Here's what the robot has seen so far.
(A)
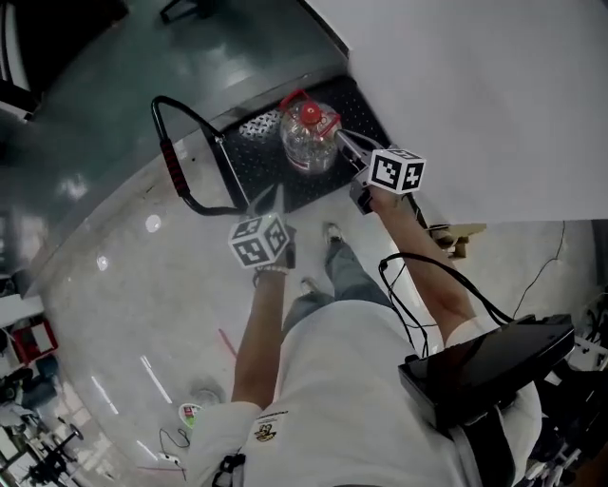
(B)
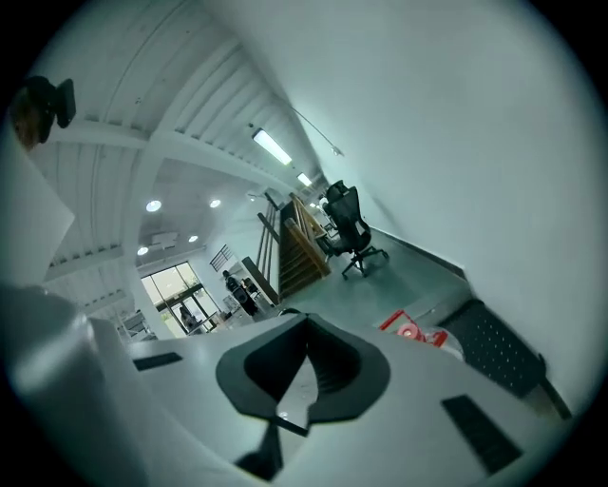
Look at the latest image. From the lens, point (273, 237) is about 4.97 meters away.
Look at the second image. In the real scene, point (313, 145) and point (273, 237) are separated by 3.27 meters, point to point.
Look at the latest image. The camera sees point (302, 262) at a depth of 3.37 meters.
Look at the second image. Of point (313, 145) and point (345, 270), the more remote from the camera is point (313, 145).
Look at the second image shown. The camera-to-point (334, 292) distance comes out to 1.85 meters.
